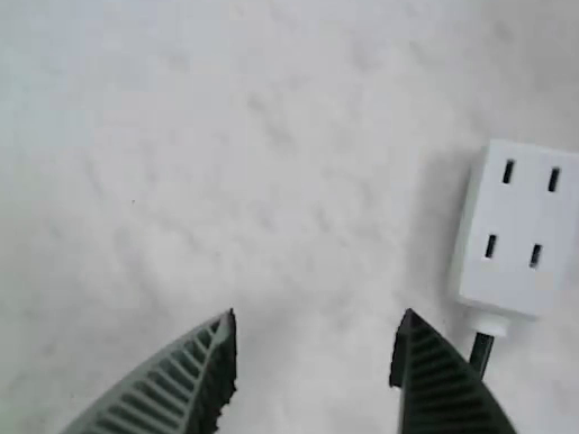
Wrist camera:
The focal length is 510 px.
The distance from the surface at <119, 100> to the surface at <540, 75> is 5.0 in.
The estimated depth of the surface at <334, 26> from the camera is 6.2 in.
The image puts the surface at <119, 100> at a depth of 6.5 in.
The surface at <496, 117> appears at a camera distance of 6.0 in.
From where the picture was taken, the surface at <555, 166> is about 5.7 in away.
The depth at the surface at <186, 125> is 6.4 in.
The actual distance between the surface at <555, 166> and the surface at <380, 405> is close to 3.3 in.
